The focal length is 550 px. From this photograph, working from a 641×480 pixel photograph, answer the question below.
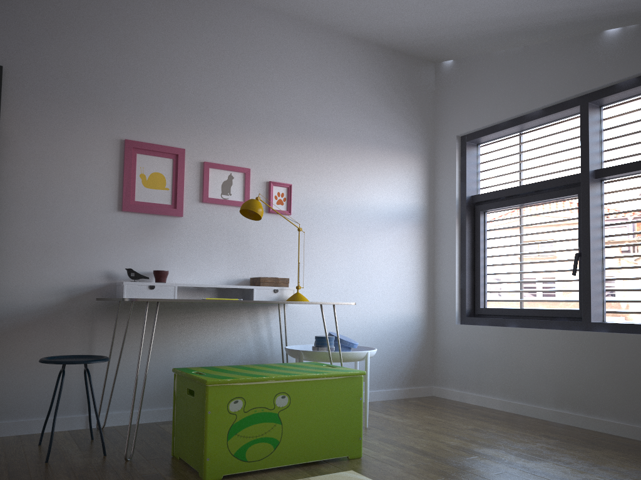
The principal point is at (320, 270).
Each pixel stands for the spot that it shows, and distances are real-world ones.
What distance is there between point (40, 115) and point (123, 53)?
64 centimetres

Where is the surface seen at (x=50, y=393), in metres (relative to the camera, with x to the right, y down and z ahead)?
(-1.52, 0.69, 3.11)

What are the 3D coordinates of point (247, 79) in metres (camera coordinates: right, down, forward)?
(-0.50, -1.33, 3.83)

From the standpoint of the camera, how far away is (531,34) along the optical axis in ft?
12.2

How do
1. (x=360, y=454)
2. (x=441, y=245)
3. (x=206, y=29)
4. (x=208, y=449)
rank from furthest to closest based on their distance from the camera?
(x=441, y=245) > (x=206, y=29) > (x=360, y=454) > (x=208, y=449)

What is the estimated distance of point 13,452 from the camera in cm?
267

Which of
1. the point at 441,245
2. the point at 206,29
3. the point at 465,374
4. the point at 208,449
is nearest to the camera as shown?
the point at 208,449

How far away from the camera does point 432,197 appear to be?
4678 millimetres

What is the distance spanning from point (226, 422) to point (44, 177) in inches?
72.6

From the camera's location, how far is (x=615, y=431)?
10.7ft

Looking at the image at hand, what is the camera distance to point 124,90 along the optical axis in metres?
3.39

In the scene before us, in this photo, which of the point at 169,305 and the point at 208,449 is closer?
the point at 208,449

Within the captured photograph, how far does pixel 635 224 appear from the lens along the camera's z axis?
3.40 metres

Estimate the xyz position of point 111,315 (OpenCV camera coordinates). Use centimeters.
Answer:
(-125, 27, 330)

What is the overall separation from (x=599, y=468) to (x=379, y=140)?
281 centimetres

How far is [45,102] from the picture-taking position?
10.4 ft

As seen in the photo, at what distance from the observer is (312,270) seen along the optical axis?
4.03 metres

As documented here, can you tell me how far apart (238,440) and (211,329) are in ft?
4.46

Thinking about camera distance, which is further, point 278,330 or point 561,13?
point 278,330

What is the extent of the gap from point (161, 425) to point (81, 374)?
55 cm

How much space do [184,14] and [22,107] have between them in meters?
1.21

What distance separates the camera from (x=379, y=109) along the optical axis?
4421mm

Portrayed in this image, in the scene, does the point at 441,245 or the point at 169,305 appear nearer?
the point at 169,305
